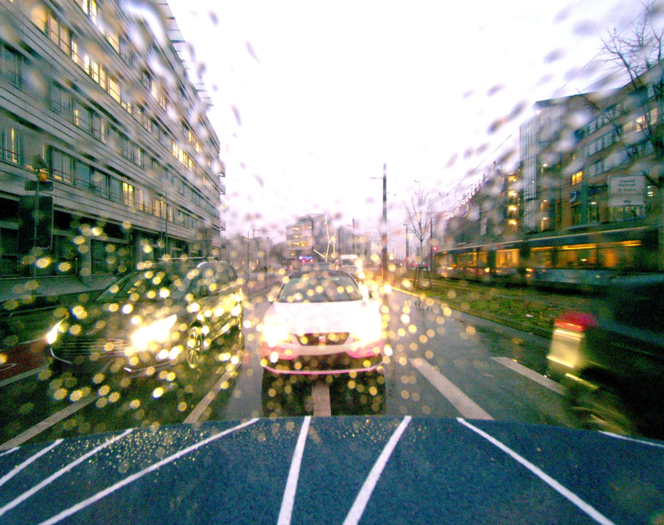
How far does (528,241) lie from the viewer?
18793 mm

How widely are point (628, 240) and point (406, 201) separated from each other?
9.17 m

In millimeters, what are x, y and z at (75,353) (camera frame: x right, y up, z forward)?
(-2981, -1056, 3191)

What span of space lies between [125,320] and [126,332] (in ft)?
1.12

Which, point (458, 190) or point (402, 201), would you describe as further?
point (458, 190)

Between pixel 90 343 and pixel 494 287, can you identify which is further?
pixel 494 287

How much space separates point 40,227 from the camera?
998 cm

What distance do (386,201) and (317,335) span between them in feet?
72.4

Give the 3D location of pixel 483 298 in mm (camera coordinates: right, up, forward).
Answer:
(6754, -1626, 13974)

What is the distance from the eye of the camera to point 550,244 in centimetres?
1716

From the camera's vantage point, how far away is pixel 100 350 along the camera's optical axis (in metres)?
3.32

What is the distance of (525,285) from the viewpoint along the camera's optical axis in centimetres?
1875

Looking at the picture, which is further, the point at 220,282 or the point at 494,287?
the point at 494,287

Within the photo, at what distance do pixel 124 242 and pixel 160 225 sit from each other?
4.18 m

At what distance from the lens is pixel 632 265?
12945mm

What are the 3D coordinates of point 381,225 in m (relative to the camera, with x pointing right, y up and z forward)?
(4.48, 3.42, 28.29)

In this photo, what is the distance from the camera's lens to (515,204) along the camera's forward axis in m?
67.8

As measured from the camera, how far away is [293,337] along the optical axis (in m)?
3.77

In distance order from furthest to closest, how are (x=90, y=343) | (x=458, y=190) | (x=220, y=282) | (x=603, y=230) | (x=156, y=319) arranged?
(x=458, y=190), (x=603, y=230), (x=220, y=282), (x=156, y=319), (x=90, y=343)

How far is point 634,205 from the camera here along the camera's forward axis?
871 inches

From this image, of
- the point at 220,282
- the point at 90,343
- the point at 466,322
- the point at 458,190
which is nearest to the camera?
the point at 90,343

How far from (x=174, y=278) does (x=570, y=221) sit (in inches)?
2450

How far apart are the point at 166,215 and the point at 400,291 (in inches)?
821
